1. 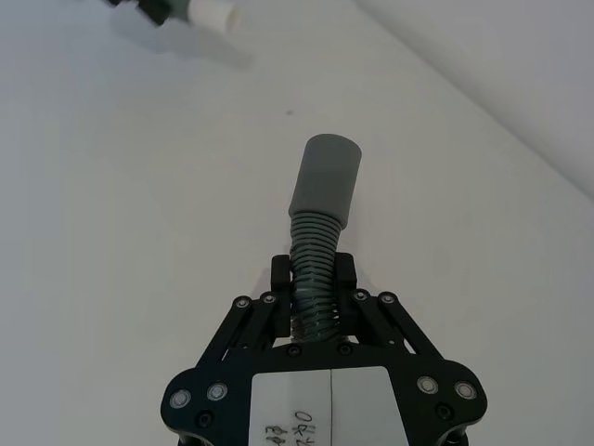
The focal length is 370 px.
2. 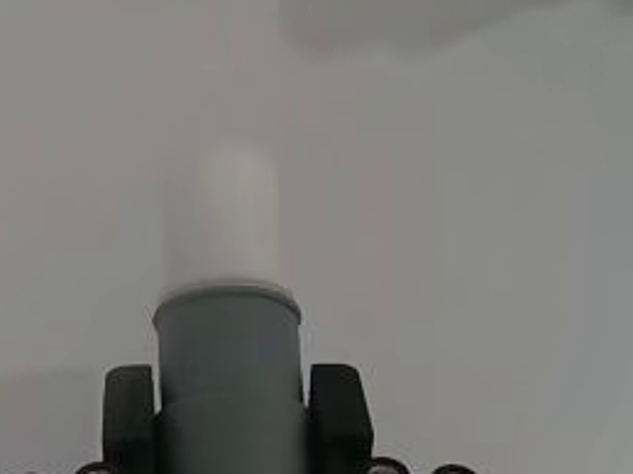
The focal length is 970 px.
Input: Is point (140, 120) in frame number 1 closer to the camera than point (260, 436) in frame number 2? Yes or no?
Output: no
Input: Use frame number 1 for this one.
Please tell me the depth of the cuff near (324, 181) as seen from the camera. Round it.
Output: 0.17 m
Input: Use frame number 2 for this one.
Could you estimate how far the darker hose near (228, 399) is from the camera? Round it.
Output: 0.15 m
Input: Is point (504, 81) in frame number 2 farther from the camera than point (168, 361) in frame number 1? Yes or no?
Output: yes
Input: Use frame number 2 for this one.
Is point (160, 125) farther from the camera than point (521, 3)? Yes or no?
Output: no
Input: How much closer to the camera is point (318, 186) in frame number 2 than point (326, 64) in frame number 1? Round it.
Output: 0.06 m
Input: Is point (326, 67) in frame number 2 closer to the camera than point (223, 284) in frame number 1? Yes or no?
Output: no
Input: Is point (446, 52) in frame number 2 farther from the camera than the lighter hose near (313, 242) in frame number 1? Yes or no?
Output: yes
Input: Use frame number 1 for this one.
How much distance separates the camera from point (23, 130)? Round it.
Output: 0.27 m
